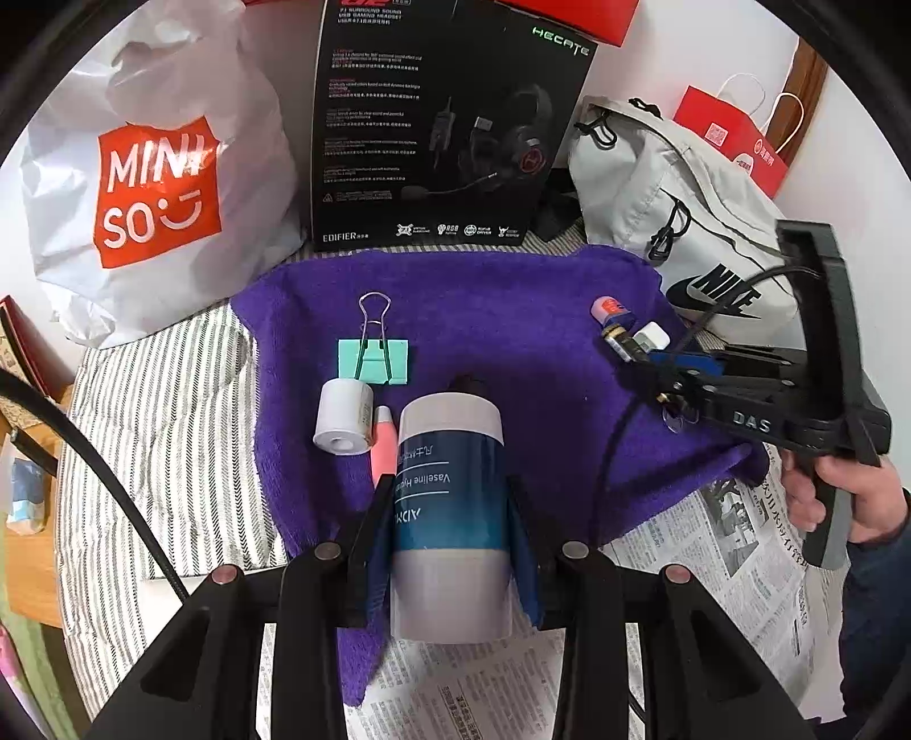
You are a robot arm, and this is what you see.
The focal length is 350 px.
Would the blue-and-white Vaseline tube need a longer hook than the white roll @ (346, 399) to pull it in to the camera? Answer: no
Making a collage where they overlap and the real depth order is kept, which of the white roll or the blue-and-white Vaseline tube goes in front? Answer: the blue-and-white Vaseline tube
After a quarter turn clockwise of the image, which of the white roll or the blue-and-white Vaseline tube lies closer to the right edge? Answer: the white roll
